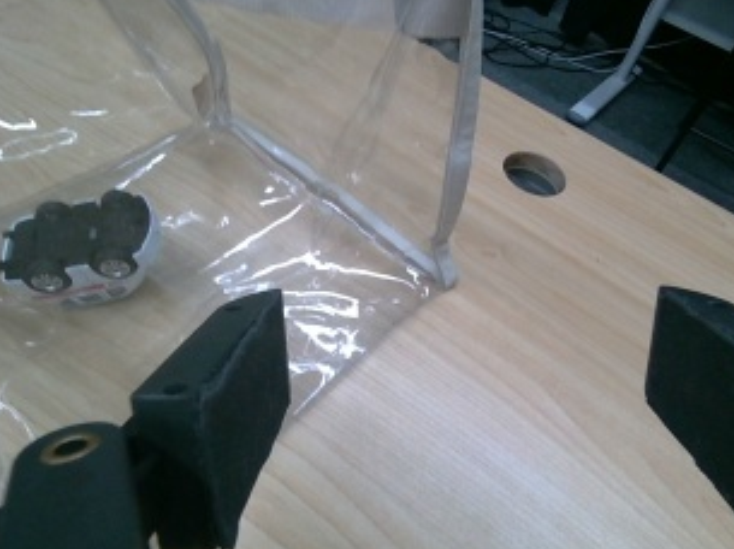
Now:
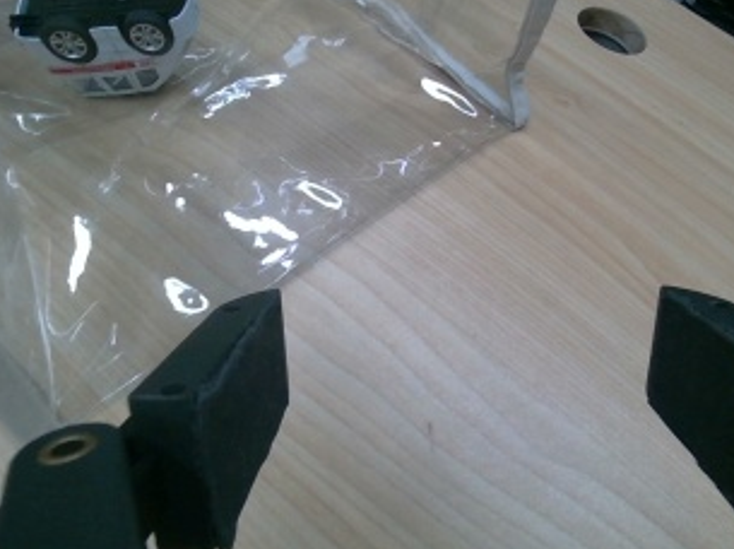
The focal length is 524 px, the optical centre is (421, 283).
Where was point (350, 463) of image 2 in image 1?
out of view
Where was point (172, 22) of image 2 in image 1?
[135, 256]
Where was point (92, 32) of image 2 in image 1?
[67, 271]
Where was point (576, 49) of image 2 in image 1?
[501, 197]
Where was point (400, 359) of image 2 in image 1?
[344, 535]
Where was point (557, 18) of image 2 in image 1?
[481, 169]
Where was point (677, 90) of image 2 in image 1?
[593, 226]
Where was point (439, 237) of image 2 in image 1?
[378, 407]
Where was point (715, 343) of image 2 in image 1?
on the gripper
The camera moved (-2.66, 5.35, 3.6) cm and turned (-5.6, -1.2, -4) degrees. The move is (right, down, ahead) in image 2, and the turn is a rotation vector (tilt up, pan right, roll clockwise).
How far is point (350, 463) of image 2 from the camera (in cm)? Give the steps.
In image 1: out of view, so can't triangulate
Depth by eye ≈ 17.0 cm
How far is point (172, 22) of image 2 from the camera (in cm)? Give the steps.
In image 1: (135, 256)
Lens distortion: small
Without the rotation = (135, 256) rotated by (5.6, 1.2, 4) degrees = (150, 185)
Disparity in y = 185 − 22 = 163 px
Pixels from centre = 185 − 283 = -98 px
Depth = (focal length × move down − pixels from centre × move ahead) / disparity = (524 × 5.35 − (-98) × 3.6) / 163 = (2803.4 − (-352.8)) / 163 = 3156.2 / 163 = 19.4 cm
